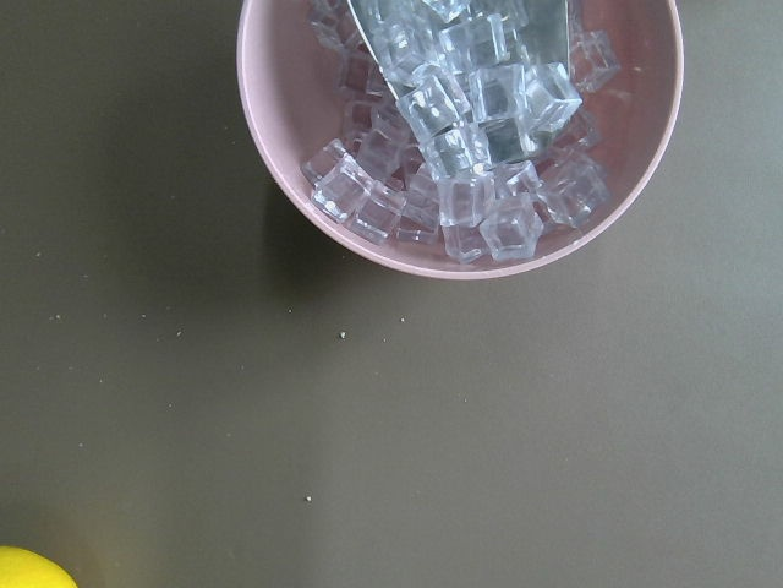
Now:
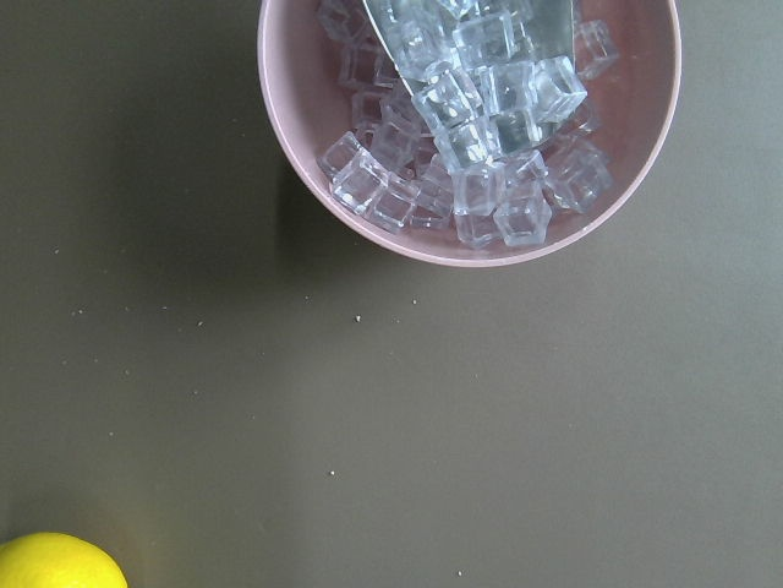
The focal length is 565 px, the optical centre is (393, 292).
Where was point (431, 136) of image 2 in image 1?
[418, 144]
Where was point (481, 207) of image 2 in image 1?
[468, 219]
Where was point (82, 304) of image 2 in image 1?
[60, 309]
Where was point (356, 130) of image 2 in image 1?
[346, 139]
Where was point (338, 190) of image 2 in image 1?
[319, 197]
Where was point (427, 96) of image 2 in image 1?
[414, 101]
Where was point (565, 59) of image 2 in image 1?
[560, 66]
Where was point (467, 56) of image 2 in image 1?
[456, 60]
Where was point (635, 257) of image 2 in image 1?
[639, 282]
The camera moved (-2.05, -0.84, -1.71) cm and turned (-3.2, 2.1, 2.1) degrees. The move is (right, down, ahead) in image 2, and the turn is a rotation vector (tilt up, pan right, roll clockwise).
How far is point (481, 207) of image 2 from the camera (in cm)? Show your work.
Match in image 1: (468, 219)
Lens distortion: small
With the camera's turn undone = (468, 219) rotated by (3.2, -2.1, -2.1) degrees = (444, 185)
Parallax in x = 444 - 481 = -37 px
Pixels from centre = 444 - 393 = 51 px
Depth = (focal length * move right - pixels from centre * move ahead) / parallax = (565 * (-2.05) - 51 * (-1.71)) / (-37) = (-1158.25 - (-87.21)) / (-37) = -1071.04 / (-37) = 28.9 cm
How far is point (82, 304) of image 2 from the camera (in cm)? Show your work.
Match in image 1: (60, 309)
Lens distortion: small
With the camera's turn undone = (60, 309) rotated by (3.2, -2.1, -2.1) degrees = (32, 290)
Parallax in x = 32 - 82 = -50 px
Pixels from centre = 32 - 393 = -361 px
Depth = (focal length * move right - pixels from centre * move ahead) / parallax = (565 * (-2.05) - (-361) * (-1.71)) / (-50) = (-1158.25 - 617.31) / (-50) = -1775.56 / (-50) = 35.5 cm
